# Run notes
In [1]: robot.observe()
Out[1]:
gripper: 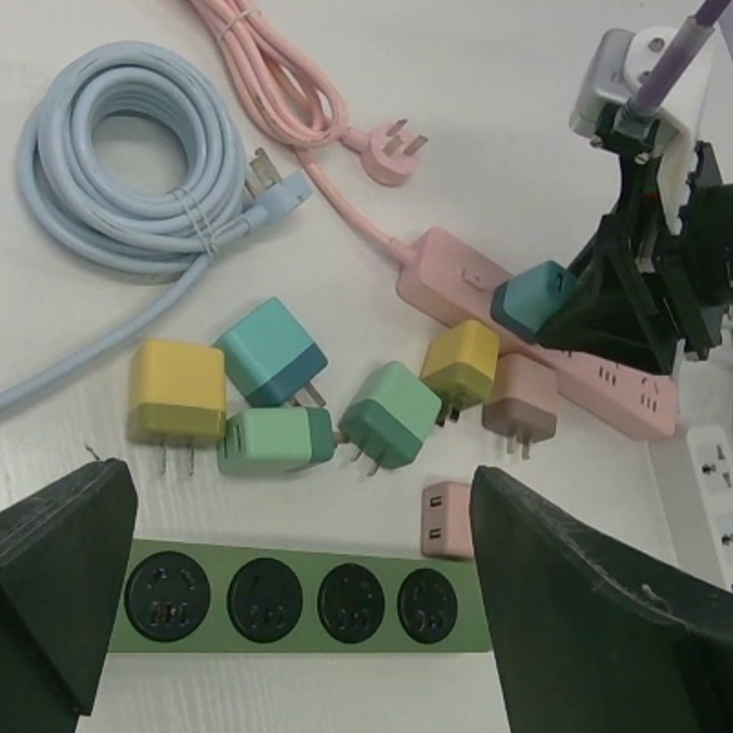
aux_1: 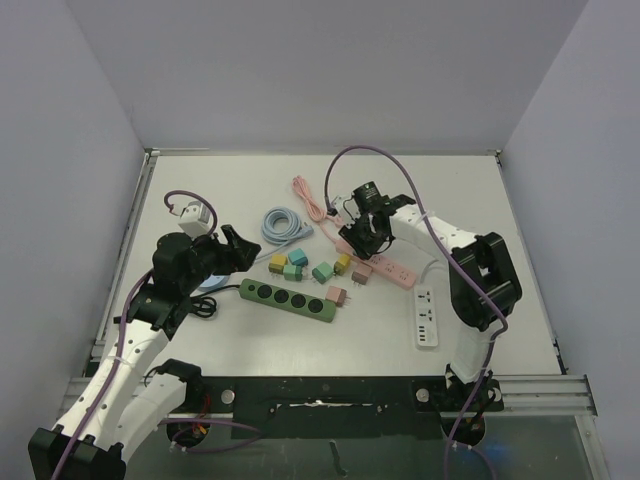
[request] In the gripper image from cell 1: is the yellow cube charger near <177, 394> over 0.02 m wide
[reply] yes
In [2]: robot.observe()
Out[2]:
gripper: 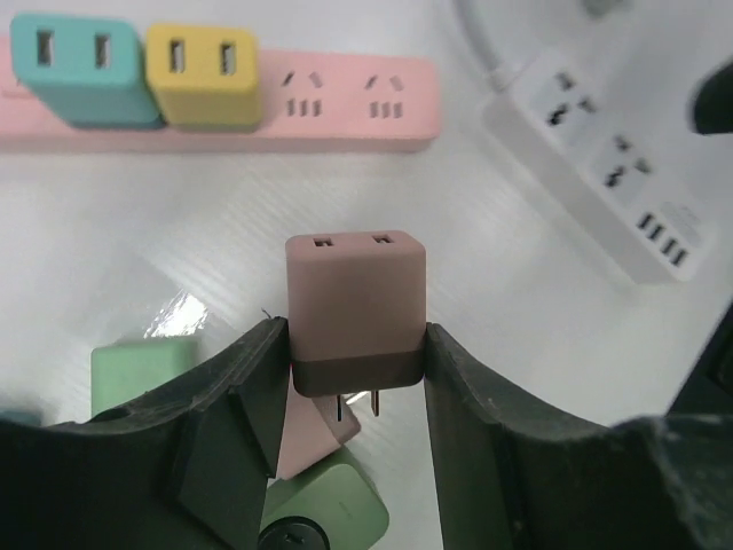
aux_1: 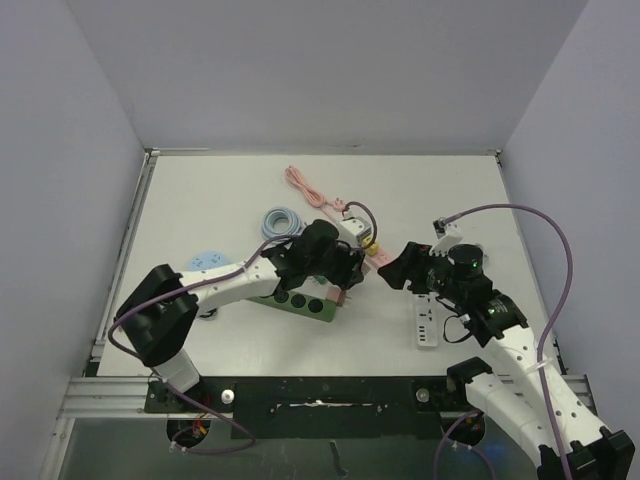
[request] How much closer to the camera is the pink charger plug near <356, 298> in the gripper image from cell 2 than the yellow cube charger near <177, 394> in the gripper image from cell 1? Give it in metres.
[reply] 0.202 m
